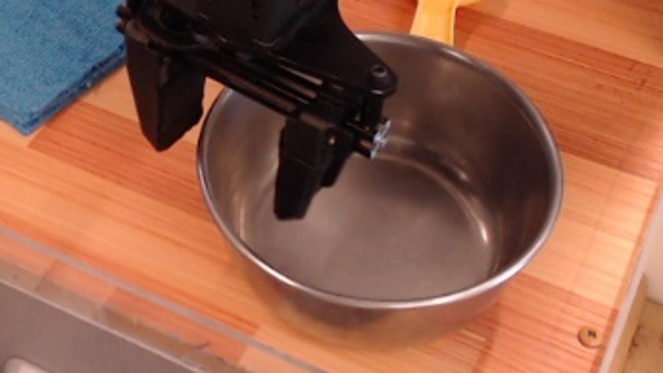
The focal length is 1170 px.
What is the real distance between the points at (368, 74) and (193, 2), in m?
0.062
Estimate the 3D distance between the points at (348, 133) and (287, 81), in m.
0.030
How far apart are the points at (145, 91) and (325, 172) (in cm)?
7.1
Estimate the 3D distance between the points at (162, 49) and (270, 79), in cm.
3.8
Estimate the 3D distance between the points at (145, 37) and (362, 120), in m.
0.077
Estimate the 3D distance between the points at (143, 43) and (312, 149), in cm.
6.7
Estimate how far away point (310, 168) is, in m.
0.364
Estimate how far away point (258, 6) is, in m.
0.345
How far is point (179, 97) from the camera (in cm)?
40.6
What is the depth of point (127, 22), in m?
0.395
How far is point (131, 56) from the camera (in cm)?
38.8
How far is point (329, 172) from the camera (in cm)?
36.0
